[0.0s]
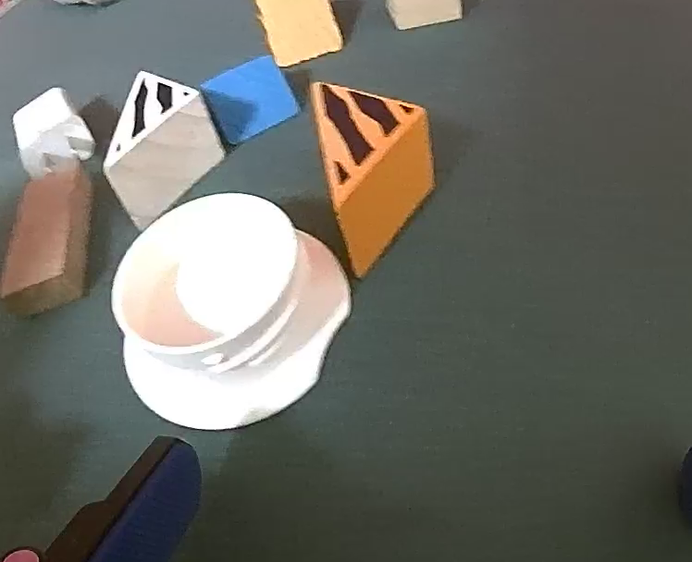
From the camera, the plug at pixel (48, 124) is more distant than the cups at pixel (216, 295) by 6cm.
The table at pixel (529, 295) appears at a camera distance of 14cm.
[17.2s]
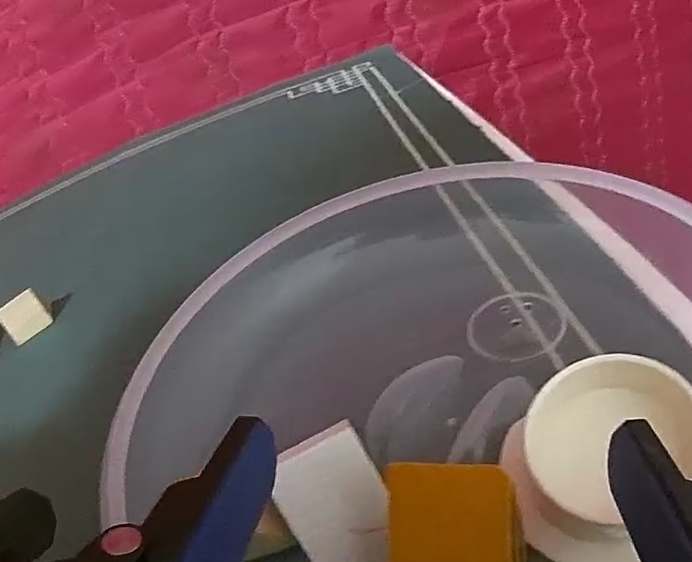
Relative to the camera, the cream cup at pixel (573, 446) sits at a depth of 14cm.
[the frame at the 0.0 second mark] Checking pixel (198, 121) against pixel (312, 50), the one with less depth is pixel (198, 121).
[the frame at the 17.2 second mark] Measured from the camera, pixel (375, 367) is 21cm away.
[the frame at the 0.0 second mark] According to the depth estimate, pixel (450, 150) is 18cm from the camera.
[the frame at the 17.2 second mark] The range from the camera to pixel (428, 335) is 22cm.
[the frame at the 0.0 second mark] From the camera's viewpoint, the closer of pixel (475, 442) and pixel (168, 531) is pixel (168, 531).
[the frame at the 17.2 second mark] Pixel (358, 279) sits 25cm from the camera.
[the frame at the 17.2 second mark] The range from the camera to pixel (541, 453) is 14cm.
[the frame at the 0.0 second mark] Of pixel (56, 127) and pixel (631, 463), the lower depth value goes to pixel (631, 463).
